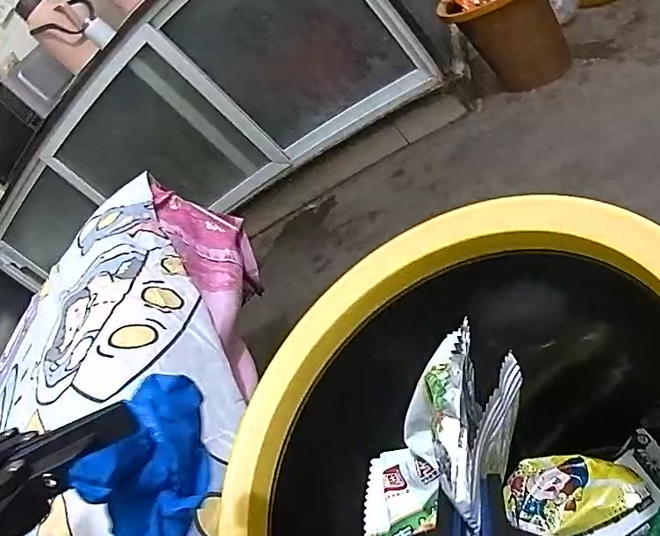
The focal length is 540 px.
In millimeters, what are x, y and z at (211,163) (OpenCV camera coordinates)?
(-348, -304, 1521)

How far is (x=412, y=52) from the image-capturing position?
119.3cm

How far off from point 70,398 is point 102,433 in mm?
305

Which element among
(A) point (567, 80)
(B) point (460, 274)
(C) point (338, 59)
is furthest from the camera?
(C) point (338, 59)

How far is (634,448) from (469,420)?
0.29 m

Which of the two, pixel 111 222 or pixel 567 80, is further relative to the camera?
pixel 567 80

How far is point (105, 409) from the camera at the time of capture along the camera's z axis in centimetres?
17.4

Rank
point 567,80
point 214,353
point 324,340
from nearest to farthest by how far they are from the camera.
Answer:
1. point 324,340
2. point 214,353
3. point 567,80

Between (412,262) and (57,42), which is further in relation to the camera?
(57,42)

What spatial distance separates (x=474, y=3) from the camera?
3.621 ft

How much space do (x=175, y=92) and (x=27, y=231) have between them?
90.7cm

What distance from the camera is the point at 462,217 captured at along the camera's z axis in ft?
0.91

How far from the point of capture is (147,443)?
0.16 m

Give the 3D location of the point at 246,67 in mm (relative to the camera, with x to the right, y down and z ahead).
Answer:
(-230, -503, 1292)

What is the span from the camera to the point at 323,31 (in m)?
1.20

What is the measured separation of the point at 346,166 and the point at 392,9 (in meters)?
0.48

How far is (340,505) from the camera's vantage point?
1.025ft

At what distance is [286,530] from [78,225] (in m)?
1.75

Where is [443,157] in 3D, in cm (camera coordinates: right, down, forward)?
(26.1, -26.8, 125.3)

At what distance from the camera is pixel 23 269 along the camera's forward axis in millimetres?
1938

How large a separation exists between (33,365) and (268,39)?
92.6 centimetres

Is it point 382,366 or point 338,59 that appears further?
point 338,59

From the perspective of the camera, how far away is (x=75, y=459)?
0.518 feet
